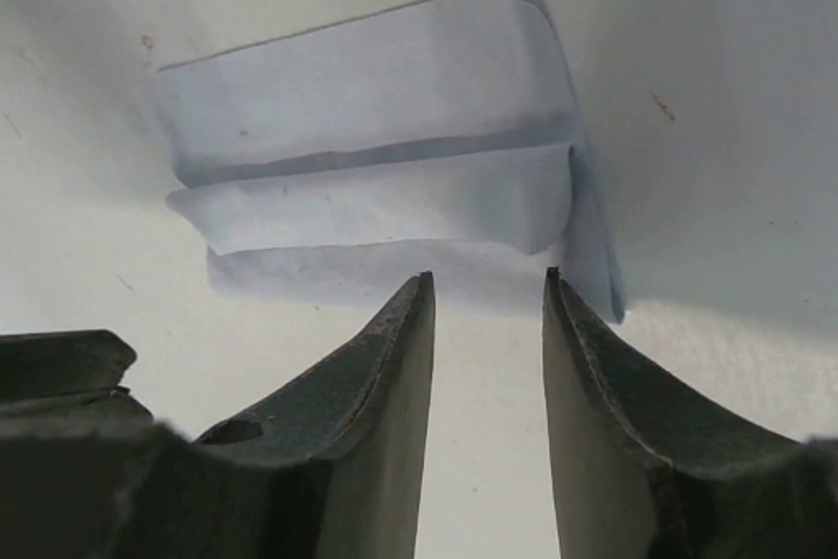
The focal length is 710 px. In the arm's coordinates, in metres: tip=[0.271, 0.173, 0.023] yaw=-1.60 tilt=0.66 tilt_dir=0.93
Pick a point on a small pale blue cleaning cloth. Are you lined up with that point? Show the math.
Small pale blue cleaning cloth: pixel (378, 136)
Going straight down, the gripper lands at: (520, 259)
Gap right in the image ≈ -0.038 m
Gap up in the image ≈ 0.022 m
Image right, in the arm's axes = (cos(yaw), sin(yaw)) = (cos(-1.60), sin(-1.60)) = (-0.029, -1.000)
Image up, in the arm's axes = (-sin(yaw), cos(yaw)) = (1.000, -0.029)
Move = gap right · image right + gap up · image up = -0.038 · (-0.029, -1.000) + 0.022 · (1.000, -0.029) = (0.023, 0.037) m
Target = tip + move = (0.271, 0.173) + (0.023, 0.037) = (0.294, 0.210) m
Length of the move = √(0.023² + 0.037²) = 0.044 m
Lined up (within 0.02 m)? 0.044 ≥ 0.02, so no
